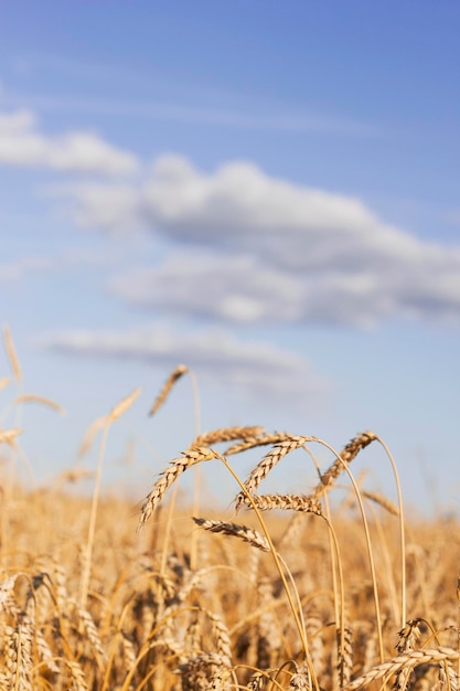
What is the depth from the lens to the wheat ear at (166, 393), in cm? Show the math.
Edges: (185, 365), (148, 414)
Actual size across the view ≈ 24.7 cm
Apparent size = sqrt((185 - 148)^2 + (414 - 365)^2) = 61 px
Focal length ≈ 920 px
Depth = focal length * actual size / apparent size = 920 * 24.7 / 61 = 372.5 cm
